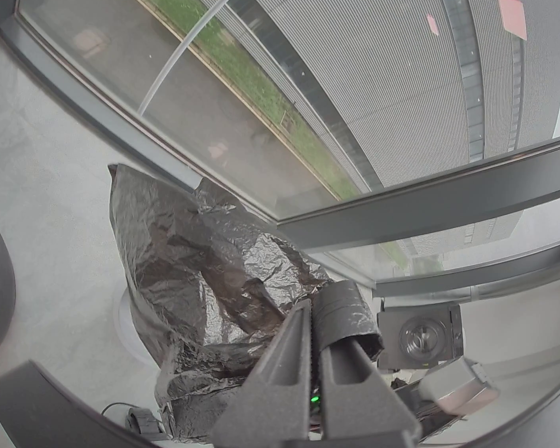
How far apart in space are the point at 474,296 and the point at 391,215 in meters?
1.845

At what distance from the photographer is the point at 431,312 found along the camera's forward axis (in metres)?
1.545

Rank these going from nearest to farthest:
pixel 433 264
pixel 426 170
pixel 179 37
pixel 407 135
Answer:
pixel 179 37
pixel 407 135
pixel 426 170
pixel 433 264

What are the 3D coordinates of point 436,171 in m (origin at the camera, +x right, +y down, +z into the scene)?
(0.507, -0.160, 0.536)

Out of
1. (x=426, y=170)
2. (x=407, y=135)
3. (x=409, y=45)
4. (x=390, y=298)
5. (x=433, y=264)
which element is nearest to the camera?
(x=409, y=45)

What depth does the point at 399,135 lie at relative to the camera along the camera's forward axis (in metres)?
0.458

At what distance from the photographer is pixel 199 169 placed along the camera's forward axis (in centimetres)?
72.0

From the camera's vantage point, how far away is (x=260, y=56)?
35.4 cm

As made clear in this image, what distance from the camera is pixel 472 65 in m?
0.236

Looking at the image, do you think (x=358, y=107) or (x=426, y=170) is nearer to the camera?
(x=358, y=107)

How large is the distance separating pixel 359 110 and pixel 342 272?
119.0 centimetres

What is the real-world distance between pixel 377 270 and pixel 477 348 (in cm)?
126.4

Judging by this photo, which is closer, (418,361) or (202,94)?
(202,94)

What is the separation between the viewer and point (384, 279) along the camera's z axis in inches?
70.76

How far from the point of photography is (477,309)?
1.322m

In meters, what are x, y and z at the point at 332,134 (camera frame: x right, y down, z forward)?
(0.138, -0.241, 0.511)

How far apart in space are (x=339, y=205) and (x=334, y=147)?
29.3 centimetres

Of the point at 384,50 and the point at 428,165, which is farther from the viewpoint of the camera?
the point at 428,165

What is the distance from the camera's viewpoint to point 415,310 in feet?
5.576

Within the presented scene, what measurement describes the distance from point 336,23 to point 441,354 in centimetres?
230.3

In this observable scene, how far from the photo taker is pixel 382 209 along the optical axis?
656 mm

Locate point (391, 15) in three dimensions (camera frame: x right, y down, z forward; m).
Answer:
(0.189, -0.377, 0.220)

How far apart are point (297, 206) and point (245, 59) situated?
600mm
